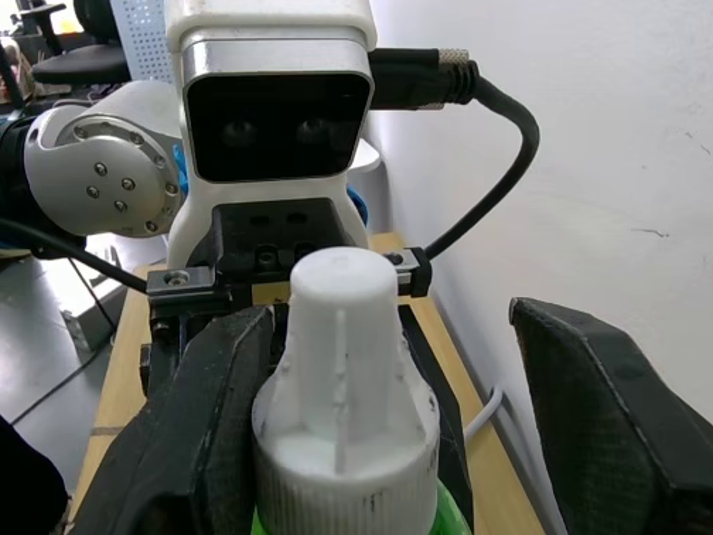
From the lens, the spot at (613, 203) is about 29 centimeters away.
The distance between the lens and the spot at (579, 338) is 8 centimeters.
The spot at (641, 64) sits 25 centimeters from the camera.
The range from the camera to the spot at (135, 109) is 22 centimeters.
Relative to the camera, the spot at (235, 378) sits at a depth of 7 centimeters.
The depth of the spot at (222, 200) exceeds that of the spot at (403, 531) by 8 centimeters.
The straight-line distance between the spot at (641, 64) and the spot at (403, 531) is 26 centimeters.
